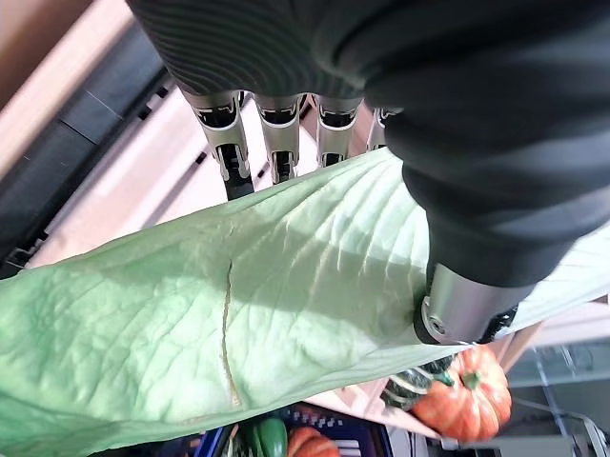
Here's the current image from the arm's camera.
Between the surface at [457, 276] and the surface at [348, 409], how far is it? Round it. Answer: 44cm
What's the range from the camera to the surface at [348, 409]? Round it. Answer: 44cm
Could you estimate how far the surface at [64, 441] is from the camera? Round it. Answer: 9cm
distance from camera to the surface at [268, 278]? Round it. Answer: 11cm
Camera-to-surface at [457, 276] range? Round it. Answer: 7cm
